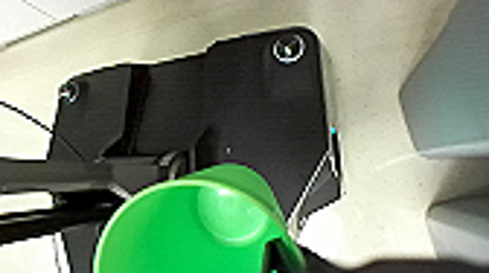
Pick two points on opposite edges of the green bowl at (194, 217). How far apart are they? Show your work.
Actual size ≈ 8.7 cm
Edges: (112, 217), (283, 217)
Apparent size = 283 - 112 = 171 px
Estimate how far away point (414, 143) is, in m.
0.637
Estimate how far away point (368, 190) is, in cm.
66.4
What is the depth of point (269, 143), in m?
0.448
